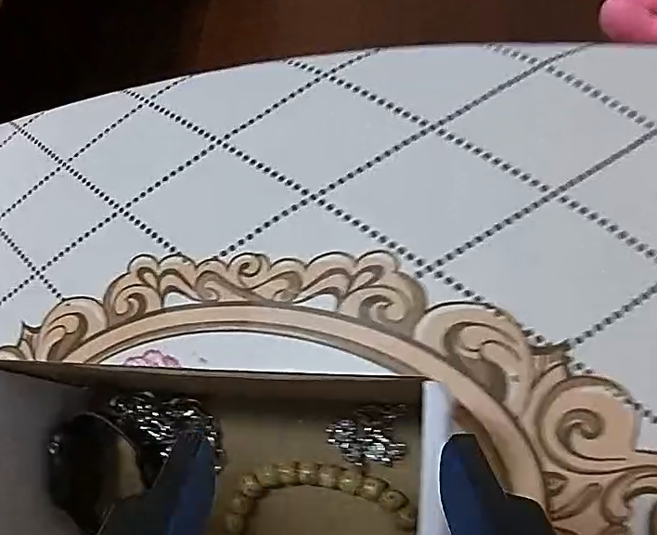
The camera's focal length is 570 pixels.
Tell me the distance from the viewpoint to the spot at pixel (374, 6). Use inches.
33.3 in
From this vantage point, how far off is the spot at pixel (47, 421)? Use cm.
22.3 cm
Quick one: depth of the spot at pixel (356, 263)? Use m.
0.240 m
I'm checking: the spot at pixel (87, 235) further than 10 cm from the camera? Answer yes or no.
yes
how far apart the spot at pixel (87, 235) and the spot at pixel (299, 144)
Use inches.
4.8 in
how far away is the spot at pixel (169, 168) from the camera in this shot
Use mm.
284 mm
